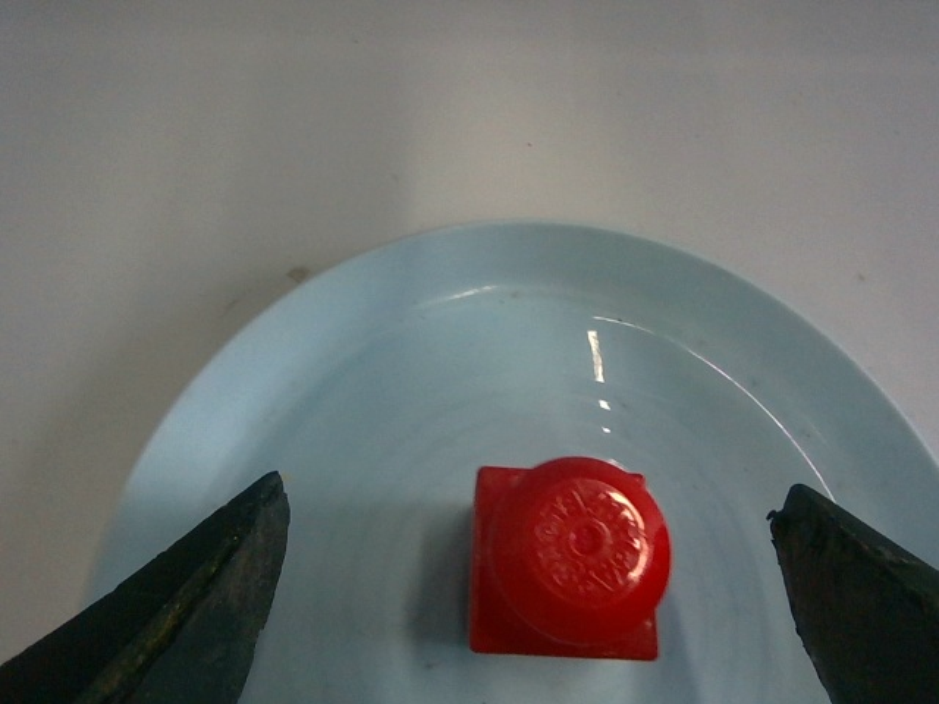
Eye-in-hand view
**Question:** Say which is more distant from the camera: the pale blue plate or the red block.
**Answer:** The pale blue plate.

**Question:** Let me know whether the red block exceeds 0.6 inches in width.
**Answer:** Yes.

